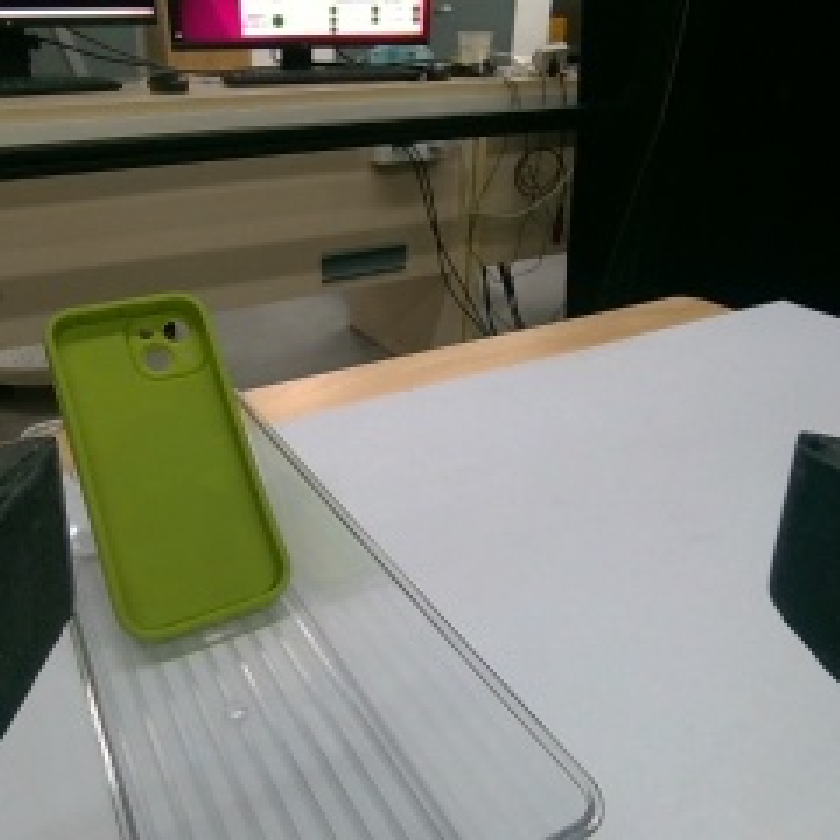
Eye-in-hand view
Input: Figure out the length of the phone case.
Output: about 15 cm
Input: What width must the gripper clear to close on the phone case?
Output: about 8 cm
